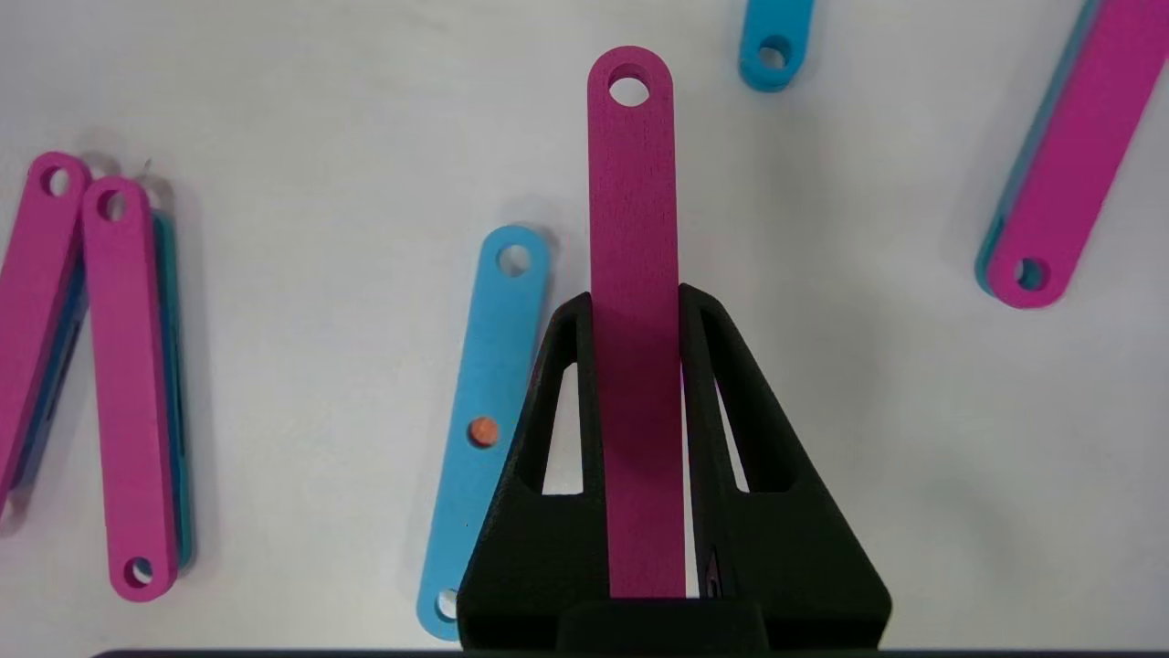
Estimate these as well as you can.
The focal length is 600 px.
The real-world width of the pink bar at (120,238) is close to 2 cm.
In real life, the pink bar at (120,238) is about 13 cm long.
